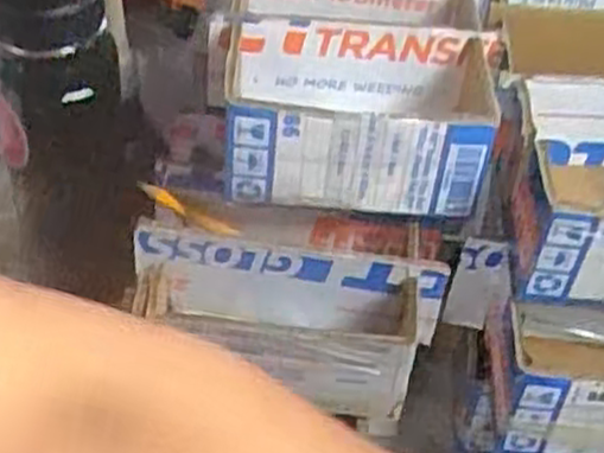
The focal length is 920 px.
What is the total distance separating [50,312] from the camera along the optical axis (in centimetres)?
32.3

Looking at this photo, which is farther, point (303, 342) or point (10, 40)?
point (10, 40)

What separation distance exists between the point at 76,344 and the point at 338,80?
326 millimetres

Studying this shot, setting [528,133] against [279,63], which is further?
[279,63]

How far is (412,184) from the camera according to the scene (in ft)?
1.76

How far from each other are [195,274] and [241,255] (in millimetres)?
38

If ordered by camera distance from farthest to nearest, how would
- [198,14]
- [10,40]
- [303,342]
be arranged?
[198,14] > [10,40] > [303,342]

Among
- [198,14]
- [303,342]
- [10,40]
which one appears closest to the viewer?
[303,342]

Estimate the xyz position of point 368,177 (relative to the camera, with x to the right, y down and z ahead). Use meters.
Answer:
(0.039, -0.029, 0.535)

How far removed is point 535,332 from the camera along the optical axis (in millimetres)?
601

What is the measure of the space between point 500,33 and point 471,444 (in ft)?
0.89

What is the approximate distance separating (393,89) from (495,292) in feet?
0.48

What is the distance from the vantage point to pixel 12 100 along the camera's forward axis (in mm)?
579

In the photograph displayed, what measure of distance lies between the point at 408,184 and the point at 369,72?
3.82 inches

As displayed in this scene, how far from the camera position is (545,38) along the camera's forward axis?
0.61 metres

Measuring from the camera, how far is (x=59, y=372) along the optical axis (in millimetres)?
311

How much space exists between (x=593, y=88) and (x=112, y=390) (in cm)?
36.5

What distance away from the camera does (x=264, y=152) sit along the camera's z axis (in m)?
0.52

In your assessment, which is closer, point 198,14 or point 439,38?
point 439,38

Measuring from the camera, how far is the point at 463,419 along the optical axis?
0.60 meters

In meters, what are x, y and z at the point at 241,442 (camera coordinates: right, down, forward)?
(-0.022, 0.078, 0.334)

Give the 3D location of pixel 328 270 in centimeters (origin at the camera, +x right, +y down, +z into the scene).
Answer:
(1.5, 2.6, 54.5)

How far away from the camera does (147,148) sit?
70.6 centimetres
